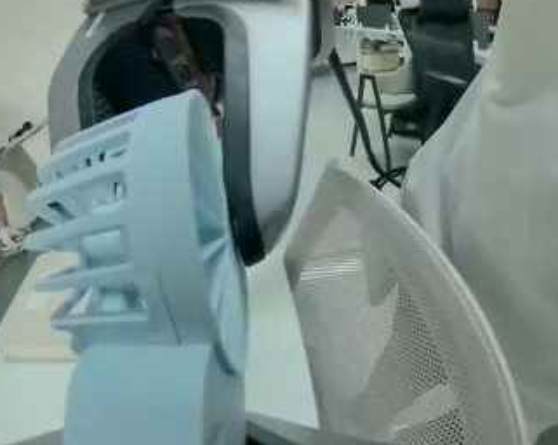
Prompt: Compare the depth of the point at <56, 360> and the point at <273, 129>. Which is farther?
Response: The point at <56, 360>

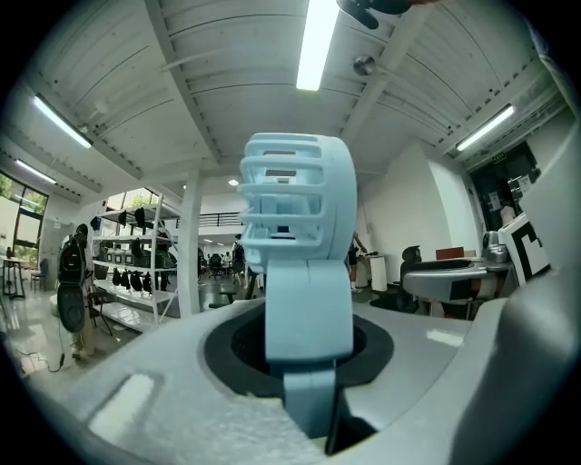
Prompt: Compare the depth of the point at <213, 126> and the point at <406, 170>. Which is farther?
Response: The point at <406, 170>

